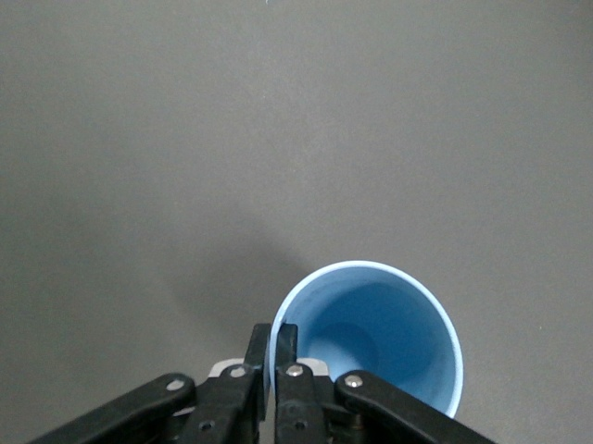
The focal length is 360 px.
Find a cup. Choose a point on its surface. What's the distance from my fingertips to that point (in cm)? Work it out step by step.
Where the fingertips would meet: at (276, 361), depth ~ 16.4 cm
Cup: at (389, 338), depth ~ 19.5 cm
Forward = object depth - fingertip depth = 19.5 - 16.4 = 3.1 cm
Right of the fingertips ~ 5.9 cm
Down from the fingertips ~ -0.1 cm
Total distance = sqrt(forward**2 + right**2 + down**2) = sqrt(3.1**2 + 5.9**2 + (-0.1)**2) = 6.7 cm
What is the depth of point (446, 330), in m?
0.15
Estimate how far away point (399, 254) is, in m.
0.26
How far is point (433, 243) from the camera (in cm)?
26.7
